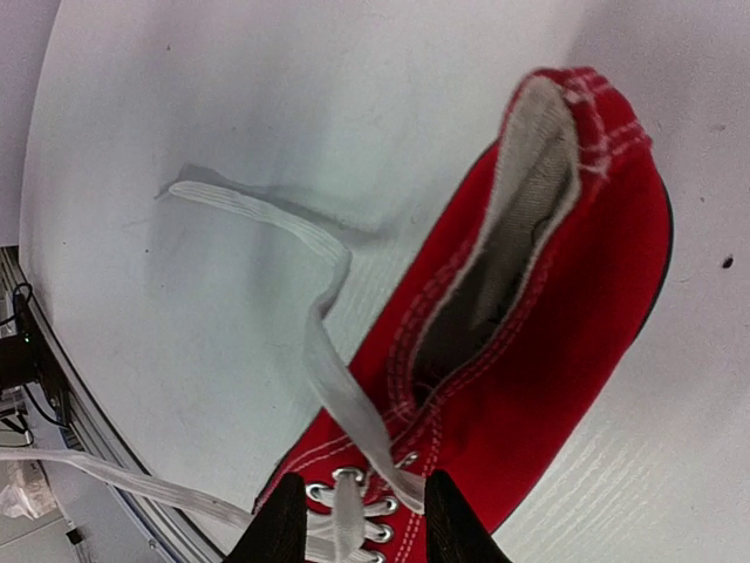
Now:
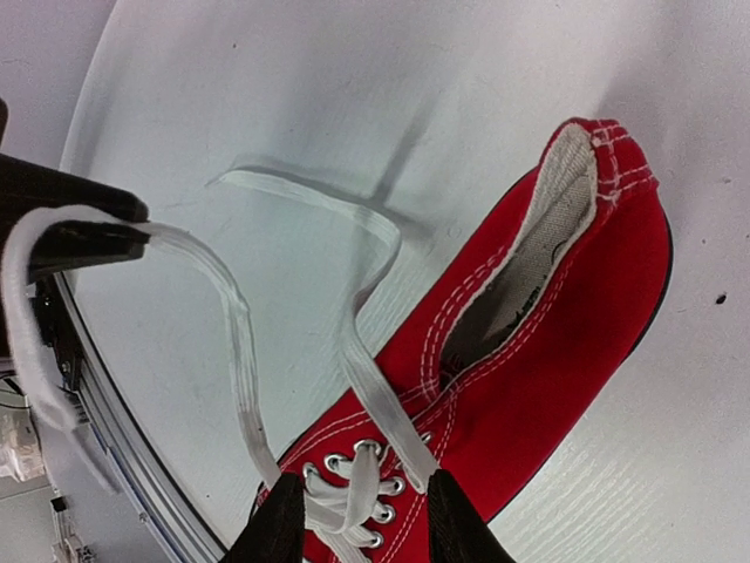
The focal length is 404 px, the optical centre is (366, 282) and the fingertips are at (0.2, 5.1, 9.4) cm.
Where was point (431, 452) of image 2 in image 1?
[417, 471]
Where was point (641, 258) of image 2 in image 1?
[635, 235]
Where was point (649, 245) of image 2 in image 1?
[647, 219]
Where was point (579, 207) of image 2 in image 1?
[557, 177]
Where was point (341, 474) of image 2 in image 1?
[325, 503]
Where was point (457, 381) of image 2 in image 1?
[437, 394]
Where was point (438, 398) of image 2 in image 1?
[418, 415]
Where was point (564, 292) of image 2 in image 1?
[550, 282]
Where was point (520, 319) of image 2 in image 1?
[503, 315]
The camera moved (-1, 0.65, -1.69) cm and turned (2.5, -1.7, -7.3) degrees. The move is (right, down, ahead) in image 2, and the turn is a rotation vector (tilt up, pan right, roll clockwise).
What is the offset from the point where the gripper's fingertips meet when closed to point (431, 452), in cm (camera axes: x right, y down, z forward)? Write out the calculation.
Match in image 1: (417, 471)
Lens distortion: significant, but it mostly cancels in the depth
Corrected for the turn = (417, 471) rotated by (-2.5, 1.7, 7.3) degrees = (404, 499)
Disparity in y = 499 - 452 = 47 px
Pixels from centre = 499 - 282 = 217 px
Depth = (focal length * move down - pixels from centre * move ahead) / disparity = (404 * 0.65 - 217 * (-1.69)) / 47 = (262.6 - (-366.73)) / 47 = 629.33 / 47 = 13.4 cm
Right of the camera ~ 2.3 cm
Down from the camera ~ 6.0 cm
From the fingertips = (right, down, depth) - fingertips = (2.3, 6.0, 13.4) - (0.2, 5.1, 9.4) = (2.1, 0.9, 4.0) cm
Would closing now pinch that exact spot? no
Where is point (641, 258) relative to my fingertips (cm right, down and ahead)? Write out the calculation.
Match in image 1: (635, 235)
Lens distortion: too large to triangulate
Depth by eye ~ 8.8 cm
Right of the camera ~ 7.1 cm
Down from the camera ~ -0.6 cm
From the fingertips = (right, down, depth) - fingertips = (7.1, -0.6, 8.8) - (0.2, 5.1, 9.4) = (6.9, -5.7, -0.6) cm
Would closing now pinch that exact spot? no
